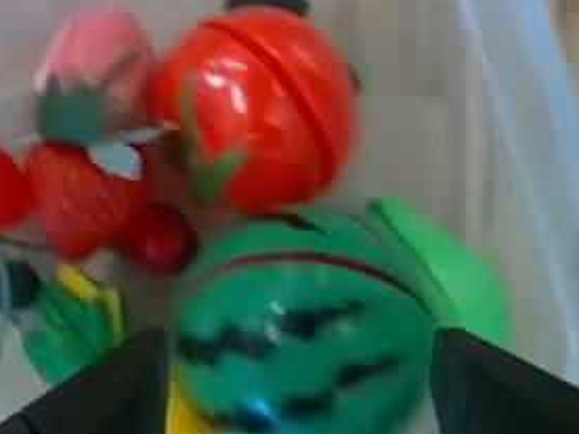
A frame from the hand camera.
Prompt: Say how far the striped green watermelon at x=301, y=344 is from the surface at x=256, y=55.
Response: 7.0 cm

Prompt: Next: the surface at x=437, y=66 or the striped green watermelon at x=301, y=344, which is closer to the camera?
Response: The striped green watermelon at x=301, y=344

Prompt: How far apart are the red tomato at x=259, y=105 and the surface at x=382, y=261 in real space, point to point?
Response: 4.8 cm

